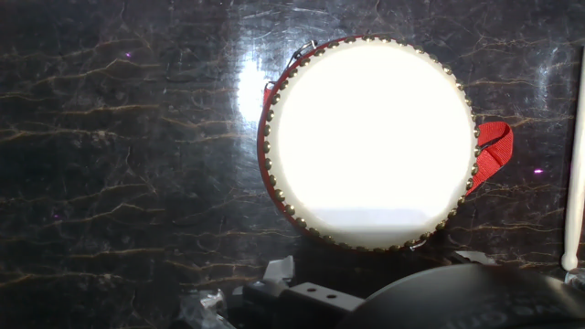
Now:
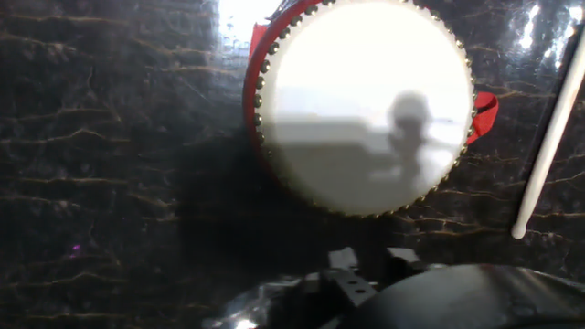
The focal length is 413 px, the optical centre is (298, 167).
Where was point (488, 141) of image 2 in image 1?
[513, 170]
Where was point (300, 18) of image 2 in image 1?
[296, 71]
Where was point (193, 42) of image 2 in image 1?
[215, 114]
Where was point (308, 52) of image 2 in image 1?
[307, 98]
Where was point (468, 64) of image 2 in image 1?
[461, 89]
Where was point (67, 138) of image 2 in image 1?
[109, 213]
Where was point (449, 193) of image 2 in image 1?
[483, 229]
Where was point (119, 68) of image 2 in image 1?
[152, 146]
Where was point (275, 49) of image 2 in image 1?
[278, 100]
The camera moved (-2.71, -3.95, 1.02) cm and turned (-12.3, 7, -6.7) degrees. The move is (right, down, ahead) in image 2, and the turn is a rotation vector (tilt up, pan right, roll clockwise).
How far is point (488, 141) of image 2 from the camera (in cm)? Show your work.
In image 1: (513, 170)
Lens distortion: small
With the camera's turn undone = (513, 170) rotated by (12.3, -7, 6.7) degrees = (458, 104)
Parallax in y = 104 - 141 = -37 px
Pixels from centre = 104 - 167 = -63 px
Depth = (focal length * move down - pixels from centre * move ahead) / parallax = (413 * (-3.95) - (-63) * 1.02) / (-37) = (-1631.35 - (-64.26)) / (-37) = -1567.09 / (-37) = 42.4 cm
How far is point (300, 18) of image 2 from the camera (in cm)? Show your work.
In image 1: (296, 71)
Lens distortion: small
With the camera's turn undone = (296, 71) rotated by (12.3, -7, 6.7) degrees = (261, -33)
Parallax in y = -33 - 18 = -51 px
Pixels from centre = -33 - 167 = -200 px
Depth = (focal length * move down - pixels from centre * move ahead) / parallax = (413 * (-3.95) - (-200) * 1.02) / (-51) = (-1631.35 - (-204)) / (-51) = -1427.35 / (-51) = 28.0 cm
